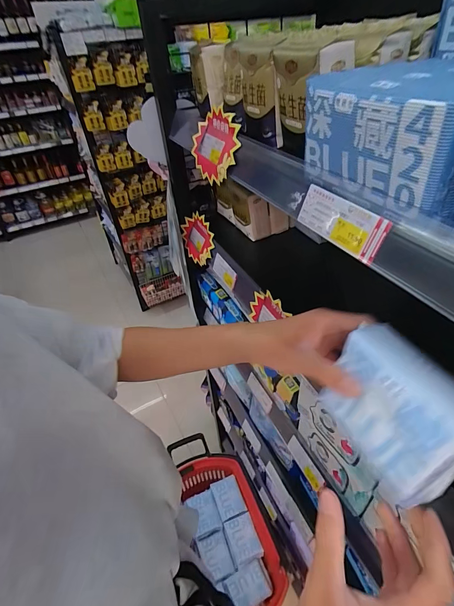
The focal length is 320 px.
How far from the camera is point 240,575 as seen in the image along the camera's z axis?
3.097ft

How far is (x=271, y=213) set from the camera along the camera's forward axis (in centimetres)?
67.0

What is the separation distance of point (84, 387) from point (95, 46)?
1.649 m

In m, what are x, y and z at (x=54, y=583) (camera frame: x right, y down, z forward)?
(-0.130, 0.211, 0.241)

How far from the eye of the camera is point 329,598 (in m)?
0.218

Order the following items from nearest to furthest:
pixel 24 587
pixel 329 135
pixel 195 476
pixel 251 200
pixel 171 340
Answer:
pixel 24 587
pixel 329 135
pixel 171 340
pixel 251 200
pixel 195 476

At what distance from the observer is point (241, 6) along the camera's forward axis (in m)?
0.555

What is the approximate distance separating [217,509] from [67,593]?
89.9 centimetres

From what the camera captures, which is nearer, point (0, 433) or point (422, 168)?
point (422, 168)

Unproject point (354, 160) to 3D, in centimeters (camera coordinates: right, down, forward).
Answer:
(10.8, -12.0, 27.0)

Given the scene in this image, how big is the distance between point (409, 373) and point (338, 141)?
0.200 m

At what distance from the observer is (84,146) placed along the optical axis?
191.9 cm

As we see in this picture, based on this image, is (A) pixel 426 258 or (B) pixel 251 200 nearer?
(A) pixel 426 258

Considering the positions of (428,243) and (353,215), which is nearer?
(428,243)

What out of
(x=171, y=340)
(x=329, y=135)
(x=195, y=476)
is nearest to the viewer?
(x=329, y=135)

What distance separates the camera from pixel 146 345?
42.1 cm

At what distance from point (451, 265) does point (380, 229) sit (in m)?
0.058

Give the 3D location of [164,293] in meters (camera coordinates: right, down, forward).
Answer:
(-0.416, -0.064, 2.112)

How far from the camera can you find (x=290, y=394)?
1.881 ft

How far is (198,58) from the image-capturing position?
51.1 centimetres

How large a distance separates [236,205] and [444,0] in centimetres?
41.5

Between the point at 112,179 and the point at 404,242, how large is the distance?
171.0 centimetres

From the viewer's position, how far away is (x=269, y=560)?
94.8 centimetres
